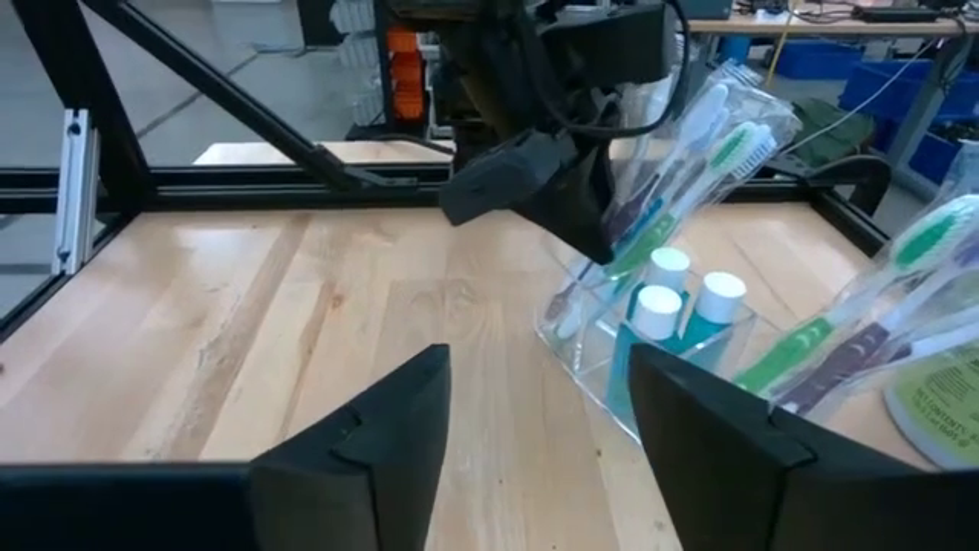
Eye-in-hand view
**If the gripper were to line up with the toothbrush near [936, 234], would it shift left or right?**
right

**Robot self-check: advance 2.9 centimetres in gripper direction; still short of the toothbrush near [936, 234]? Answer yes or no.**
yes

